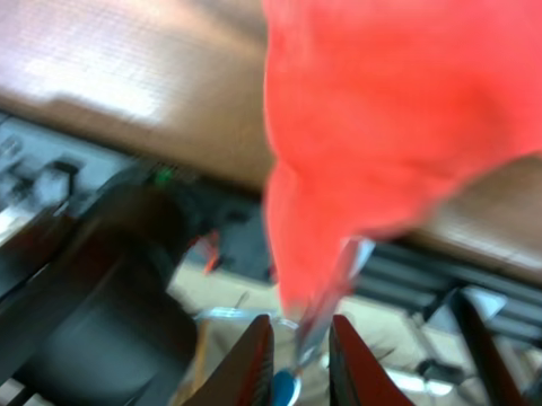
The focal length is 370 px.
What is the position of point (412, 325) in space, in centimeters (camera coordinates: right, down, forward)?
(12.7, 10.9, 31.5)

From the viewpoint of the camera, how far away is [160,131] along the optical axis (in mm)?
255

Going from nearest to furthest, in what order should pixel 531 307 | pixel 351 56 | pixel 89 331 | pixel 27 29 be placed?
pixel 89 331
pixel 351 56
pixel 27 29
pixel 531 307

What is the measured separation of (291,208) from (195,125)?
0.084 meters

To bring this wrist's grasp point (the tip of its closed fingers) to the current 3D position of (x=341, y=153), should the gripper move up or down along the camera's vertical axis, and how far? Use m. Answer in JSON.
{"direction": "up", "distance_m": 0.066}

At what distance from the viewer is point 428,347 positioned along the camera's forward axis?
0.326 meters

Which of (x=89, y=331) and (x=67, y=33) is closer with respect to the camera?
(x=89, y=331)

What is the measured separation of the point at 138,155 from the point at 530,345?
14.11 inches

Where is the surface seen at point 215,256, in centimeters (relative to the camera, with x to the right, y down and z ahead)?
(-3.9, 3.8, 26.4)

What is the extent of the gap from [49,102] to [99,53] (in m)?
0.053

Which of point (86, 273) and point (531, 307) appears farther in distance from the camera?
point (531, 307)

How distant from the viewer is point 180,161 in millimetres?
265

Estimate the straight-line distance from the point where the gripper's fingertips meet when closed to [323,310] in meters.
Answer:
0.178

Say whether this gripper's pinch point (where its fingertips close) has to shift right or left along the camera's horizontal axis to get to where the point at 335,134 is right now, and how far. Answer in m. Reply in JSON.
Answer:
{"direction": "right", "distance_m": 0.034}

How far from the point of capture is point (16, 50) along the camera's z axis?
239 mm

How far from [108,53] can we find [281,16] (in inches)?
4.28

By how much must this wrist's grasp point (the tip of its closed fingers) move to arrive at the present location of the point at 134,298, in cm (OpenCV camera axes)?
(-5.7, 0.1, 4.3)

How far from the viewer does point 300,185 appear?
0.249 m

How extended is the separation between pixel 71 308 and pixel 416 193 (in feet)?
0.708

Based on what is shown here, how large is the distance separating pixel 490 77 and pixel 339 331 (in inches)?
7.81

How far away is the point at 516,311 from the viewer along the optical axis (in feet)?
0.922

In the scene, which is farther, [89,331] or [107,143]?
[107,143]

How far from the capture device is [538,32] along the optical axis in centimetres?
18.9

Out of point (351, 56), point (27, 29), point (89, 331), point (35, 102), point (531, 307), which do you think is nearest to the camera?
point (89, 331)

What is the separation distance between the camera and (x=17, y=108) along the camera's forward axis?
0.850ft

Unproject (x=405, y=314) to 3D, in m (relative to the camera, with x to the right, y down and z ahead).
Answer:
(0.112, 0.093, 0.295)

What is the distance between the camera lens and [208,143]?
0.256 metres
